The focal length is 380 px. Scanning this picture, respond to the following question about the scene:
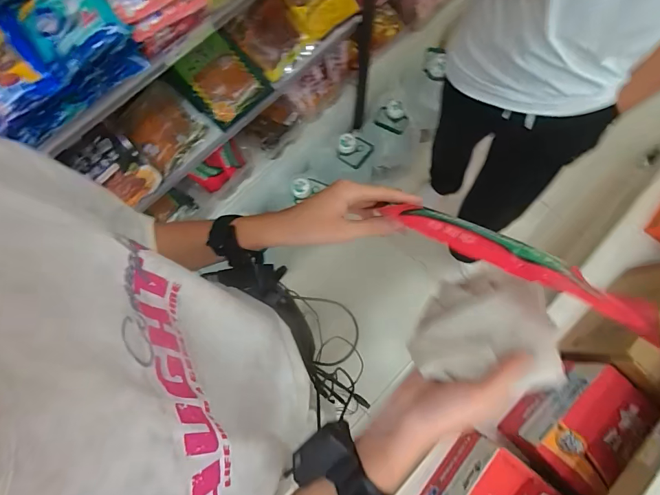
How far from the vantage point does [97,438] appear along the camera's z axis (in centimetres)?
22.3

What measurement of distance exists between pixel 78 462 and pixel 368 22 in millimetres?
1243

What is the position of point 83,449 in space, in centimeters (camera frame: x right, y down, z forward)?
(-13.6, 11.1, 21.4)

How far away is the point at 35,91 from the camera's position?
571 millimetres

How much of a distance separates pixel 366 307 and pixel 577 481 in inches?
42.79

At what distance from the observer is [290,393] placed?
1.667 feet

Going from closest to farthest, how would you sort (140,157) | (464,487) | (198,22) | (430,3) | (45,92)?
(45,92), (198,22), (464,487), (140,157), (430,3)

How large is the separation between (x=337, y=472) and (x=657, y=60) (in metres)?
0.92

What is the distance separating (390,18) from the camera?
133.7cm

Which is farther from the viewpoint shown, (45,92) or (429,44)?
(429,44)

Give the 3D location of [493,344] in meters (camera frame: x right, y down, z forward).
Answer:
(0.155, 0.092, 0.361)

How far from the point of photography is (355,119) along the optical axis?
1.50 metres

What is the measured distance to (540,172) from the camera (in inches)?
42.97

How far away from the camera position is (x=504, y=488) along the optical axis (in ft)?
2.68

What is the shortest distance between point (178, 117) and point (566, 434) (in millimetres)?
1191

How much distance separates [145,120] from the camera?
38.94 inches

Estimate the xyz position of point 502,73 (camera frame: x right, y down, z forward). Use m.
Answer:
(0.371, -0.372, 0.808)

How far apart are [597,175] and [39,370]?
214.6cm

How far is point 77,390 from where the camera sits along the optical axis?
0.736 ft

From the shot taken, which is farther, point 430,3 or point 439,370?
point 430,3

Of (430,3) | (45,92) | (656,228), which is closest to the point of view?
(45,92)

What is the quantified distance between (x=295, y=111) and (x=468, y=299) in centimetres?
110.6

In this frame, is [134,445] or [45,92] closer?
[134,445]
